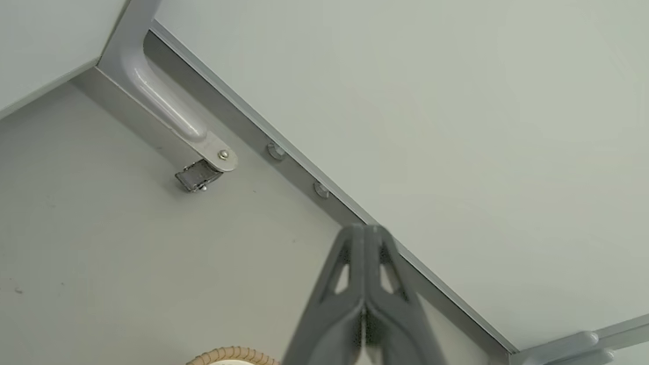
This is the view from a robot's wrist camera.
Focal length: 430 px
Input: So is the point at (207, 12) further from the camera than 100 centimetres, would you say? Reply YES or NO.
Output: NO
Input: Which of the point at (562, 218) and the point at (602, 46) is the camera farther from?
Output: My answer is the point at (562, 218).
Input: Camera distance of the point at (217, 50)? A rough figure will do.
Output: The camera is 64 centimetres from the point at (217, 50).
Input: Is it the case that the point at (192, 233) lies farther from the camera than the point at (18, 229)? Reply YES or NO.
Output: YES
